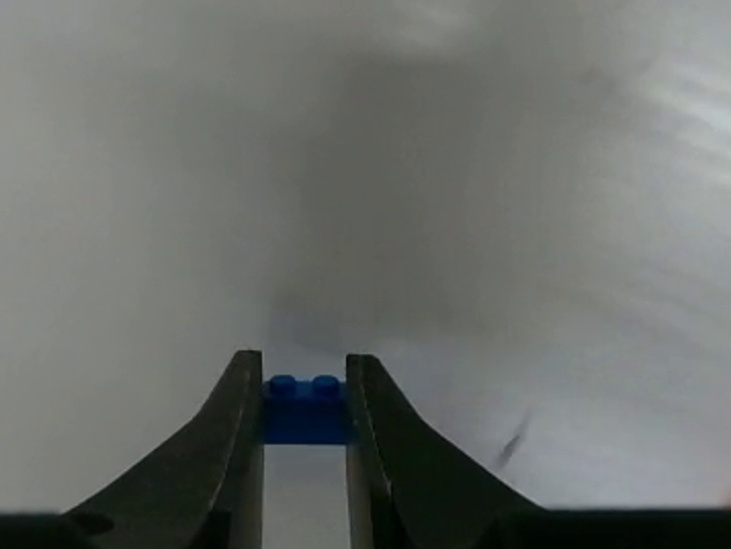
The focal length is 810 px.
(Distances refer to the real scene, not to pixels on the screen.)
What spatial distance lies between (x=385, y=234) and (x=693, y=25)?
0.208ft

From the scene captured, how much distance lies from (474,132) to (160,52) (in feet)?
0.198

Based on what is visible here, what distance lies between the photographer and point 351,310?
0.160 m

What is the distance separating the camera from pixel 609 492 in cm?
16.5

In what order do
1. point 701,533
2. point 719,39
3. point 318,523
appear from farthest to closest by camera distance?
point 318,523 > point 719,39 > point 701,533

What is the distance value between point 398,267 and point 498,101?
0.036 meters

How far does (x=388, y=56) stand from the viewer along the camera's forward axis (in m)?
0.143

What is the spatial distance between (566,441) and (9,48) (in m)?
0.134

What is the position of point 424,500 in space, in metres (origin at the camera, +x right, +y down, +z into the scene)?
(0.006, 0.023, 0.081)

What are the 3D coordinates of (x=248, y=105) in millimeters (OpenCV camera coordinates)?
(-22, -32, 149)

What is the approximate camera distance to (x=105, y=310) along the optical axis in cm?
16.9

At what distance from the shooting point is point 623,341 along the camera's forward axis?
0.504ft

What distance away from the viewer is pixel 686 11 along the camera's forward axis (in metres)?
0.133

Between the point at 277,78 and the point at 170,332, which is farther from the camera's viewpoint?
the point at 170,332

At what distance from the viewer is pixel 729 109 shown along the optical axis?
13.7cm

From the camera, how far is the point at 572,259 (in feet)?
0.491

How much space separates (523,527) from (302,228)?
0.401 ft

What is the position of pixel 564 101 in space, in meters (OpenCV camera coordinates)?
(0.034, -0.030, 0.140)

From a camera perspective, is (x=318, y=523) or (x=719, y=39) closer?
(x=719, y=39)

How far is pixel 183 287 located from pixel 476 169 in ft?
0.210

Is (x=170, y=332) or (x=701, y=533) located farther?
(x=170, y=332)

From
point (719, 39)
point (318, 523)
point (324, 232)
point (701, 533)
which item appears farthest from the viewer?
point (318, 523)

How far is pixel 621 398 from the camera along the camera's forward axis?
0.157 metres
